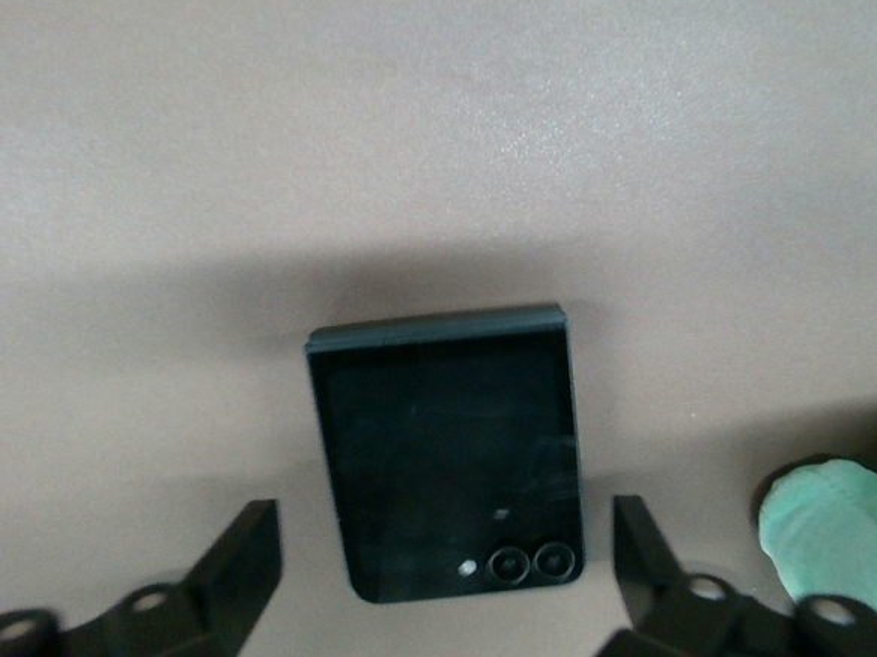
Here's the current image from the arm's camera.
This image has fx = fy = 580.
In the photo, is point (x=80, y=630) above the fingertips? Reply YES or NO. NO.
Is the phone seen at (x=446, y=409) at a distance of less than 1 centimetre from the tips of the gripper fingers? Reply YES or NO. NO.
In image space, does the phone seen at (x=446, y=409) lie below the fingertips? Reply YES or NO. NO.
